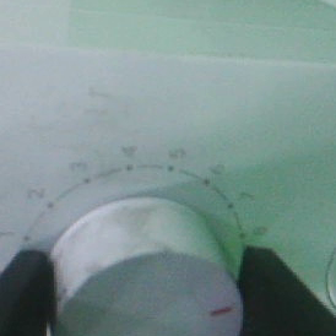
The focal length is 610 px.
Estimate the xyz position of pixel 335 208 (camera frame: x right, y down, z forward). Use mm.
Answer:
(35, 8, 130)

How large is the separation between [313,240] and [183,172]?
35 millimetres

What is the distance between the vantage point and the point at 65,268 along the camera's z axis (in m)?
0.11

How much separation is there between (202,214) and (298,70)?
33 millimetres

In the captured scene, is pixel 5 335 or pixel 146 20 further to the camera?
pixel 146 20

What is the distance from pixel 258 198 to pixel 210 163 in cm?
1.4

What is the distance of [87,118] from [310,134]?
0.144 feet

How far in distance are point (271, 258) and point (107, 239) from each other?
0.03 meters

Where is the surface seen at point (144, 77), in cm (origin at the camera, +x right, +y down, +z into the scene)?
(-0.4, -1.6, 10.6)

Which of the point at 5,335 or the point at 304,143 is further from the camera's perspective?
the point at 304,143

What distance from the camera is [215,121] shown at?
11.4 centimetres

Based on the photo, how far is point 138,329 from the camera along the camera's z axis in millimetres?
111

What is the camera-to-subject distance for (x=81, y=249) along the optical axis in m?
0.11

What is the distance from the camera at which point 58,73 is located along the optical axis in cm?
10.2

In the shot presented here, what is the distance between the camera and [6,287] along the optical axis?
0.10 m

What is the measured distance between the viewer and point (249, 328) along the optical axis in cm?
10.8

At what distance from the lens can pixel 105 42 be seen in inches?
4.20

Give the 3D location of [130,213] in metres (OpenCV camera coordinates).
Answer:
(-0.007, 0.008, 0.113)

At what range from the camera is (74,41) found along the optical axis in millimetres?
105

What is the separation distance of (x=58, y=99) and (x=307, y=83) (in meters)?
0.05

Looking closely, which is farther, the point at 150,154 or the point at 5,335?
the point at 150,154
